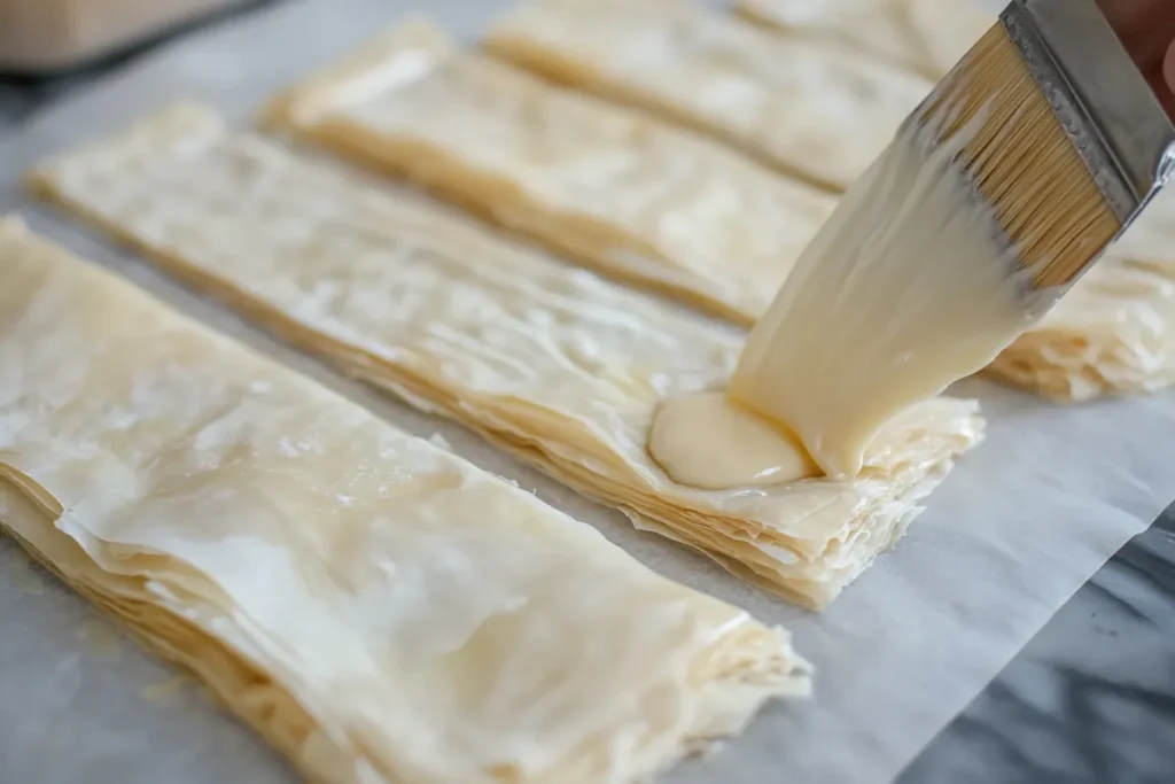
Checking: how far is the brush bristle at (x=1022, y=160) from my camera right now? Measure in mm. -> 261
